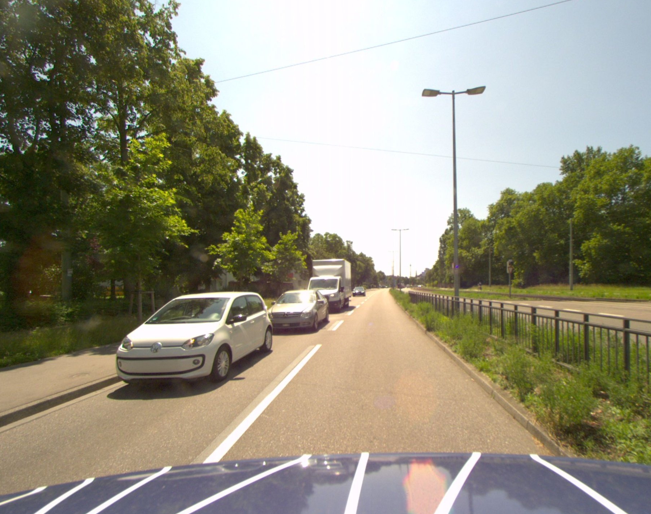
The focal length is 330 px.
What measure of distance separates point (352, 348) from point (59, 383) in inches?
226

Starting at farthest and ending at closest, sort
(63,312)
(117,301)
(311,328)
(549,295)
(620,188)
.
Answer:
(620,188)
(549,295)
(117,301)
(63,312)
(311,328)

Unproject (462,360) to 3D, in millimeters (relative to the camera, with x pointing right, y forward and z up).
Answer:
(2573, 5729, -1932)

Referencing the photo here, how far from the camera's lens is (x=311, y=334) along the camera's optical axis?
1120 centimetres

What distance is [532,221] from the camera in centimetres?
5890

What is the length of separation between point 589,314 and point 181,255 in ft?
87.6

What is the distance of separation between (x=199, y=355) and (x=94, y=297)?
46.6 ft

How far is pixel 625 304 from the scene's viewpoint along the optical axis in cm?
1916

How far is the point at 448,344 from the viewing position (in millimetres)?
7262

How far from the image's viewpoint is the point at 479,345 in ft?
21.0

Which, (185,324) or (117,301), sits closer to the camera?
(185,324)

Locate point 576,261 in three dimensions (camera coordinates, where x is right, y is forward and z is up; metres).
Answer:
(42.16, 50.47, -0.67)

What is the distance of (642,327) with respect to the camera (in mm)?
10356

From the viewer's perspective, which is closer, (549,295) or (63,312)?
(63,312)

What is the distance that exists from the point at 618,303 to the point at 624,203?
41079mm

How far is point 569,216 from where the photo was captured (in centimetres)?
5727

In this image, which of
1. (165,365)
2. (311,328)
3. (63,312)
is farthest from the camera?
(63,312)

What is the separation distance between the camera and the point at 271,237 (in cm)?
4108

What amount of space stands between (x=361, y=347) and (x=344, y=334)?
2405mm

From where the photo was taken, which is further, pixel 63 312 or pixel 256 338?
pixel 63 312

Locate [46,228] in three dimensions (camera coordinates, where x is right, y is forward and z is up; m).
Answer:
(-9.21, 12.47, 0.85)

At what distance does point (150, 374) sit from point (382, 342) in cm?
589

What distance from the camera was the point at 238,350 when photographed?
6263 millimetres
